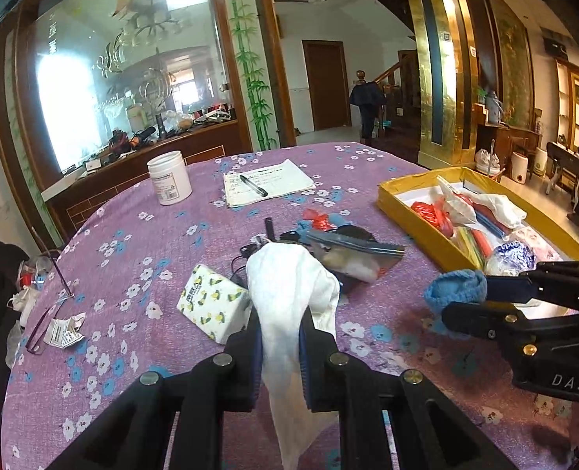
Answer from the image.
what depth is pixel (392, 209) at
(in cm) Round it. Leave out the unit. 33
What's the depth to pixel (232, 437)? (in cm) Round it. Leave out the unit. 13
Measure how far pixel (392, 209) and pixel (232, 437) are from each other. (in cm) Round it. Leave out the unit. 34
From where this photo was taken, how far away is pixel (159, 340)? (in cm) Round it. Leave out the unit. 21
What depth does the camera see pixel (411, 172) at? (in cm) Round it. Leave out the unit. 49
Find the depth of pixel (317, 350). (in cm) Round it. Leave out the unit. 8
